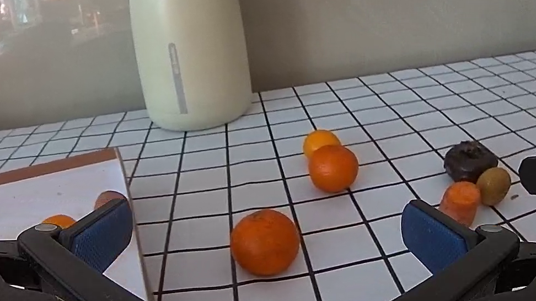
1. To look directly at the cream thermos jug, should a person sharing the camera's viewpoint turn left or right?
Left
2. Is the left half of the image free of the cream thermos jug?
No
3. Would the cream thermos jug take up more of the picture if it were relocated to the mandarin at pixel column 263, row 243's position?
Yes
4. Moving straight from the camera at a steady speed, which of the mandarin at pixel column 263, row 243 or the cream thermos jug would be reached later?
The cream thermos jug
